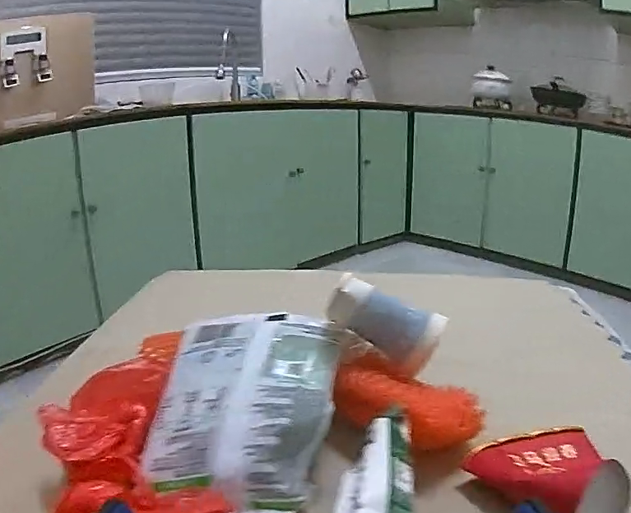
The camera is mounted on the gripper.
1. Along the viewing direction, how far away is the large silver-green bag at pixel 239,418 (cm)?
~26 cm
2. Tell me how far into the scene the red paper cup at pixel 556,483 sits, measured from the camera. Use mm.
~220 mm
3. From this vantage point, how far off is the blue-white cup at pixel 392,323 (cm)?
~32 cm
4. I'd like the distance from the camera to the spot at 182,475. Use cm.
~25 cm
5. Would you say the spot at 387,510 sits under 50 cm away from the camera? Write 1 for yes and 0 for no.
1
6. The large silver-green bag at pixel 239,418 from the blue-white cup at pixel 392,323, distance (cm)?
~12 cm
